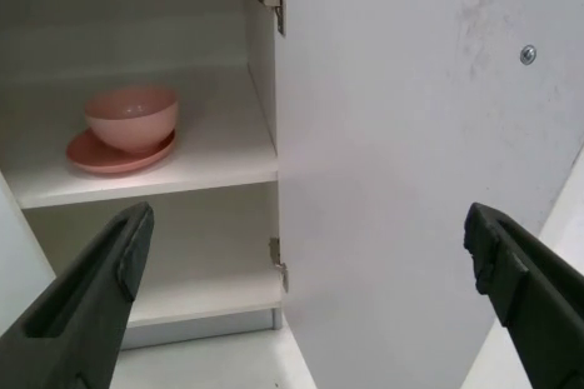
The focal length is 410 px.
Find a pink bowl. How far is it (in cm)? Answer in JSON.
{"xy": [116, 106], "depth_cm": 66.1}
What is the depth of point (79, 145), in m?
0.63
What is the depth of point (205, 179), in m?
0.59
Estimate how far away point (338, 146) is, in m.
0.38
